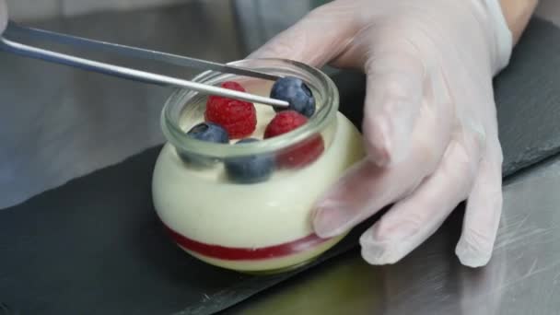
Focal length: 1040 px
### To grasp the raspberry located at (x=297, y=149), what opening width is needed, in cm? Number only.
1.8

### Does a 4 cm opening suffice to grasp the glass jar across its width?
No.

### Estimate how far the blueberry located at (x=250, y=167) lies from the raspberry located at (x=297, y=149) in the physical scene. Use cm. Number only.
1.9

